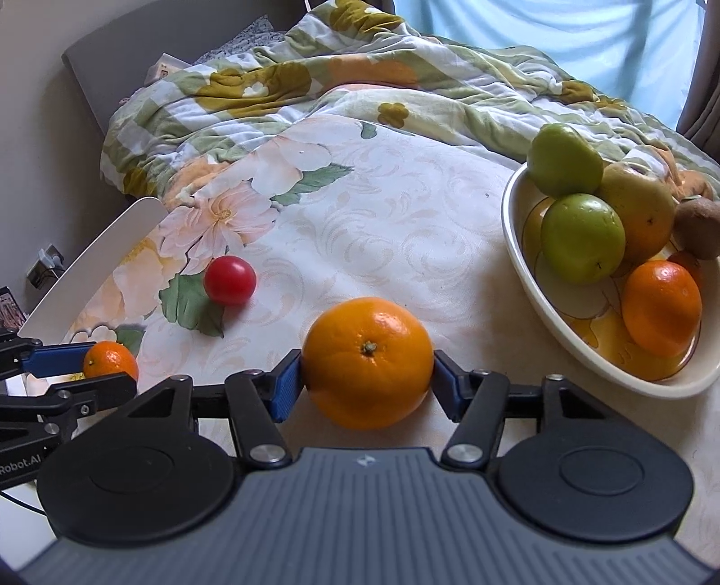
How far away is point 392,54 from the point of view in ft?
2.20

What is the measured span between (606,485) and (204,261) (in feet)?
0.78

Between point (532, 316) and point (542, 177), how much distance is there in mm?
83

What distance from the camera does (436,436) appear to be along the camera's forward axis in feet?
0.46

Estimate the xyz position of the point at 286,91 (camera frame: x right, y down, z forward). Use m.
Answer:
(-0.202, -0.486, 0.759)

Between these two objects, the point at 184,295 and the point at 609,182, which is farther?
the point at 184,295

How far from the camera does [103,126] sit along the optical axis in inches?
27.86

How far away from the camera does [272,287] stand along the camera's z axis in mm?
196

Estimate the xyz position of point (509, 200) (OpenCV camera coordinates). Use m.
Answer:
(0.083, -0.045, 0.177)

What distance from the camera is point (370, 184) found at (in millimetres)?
245

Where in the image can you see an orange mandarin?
(664,308)

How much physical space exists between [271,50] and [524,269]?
1.00m

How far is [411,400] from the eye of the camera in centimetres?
11.2

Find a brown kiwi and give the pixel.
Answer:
[700,227]

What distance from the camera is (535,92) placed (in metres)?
0.71

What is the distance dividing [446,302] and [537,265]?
0.06 metres

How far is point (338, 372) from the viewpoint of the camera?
0.359 feet

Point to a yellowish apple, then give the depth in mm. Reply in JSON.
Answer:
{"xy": [644, 212], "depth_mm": 143}

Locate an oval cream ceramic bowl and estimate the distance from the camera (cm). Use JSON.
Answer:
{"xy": [581, 356], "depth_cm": 12.6}

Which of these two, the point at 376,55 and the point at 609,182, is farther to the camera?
the point at 376,55

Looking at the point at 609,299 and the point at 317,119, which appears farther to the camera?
the point at 317,119

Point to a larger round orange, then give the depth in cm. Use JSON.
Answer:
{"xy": [367, 362], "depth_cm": 10.8}
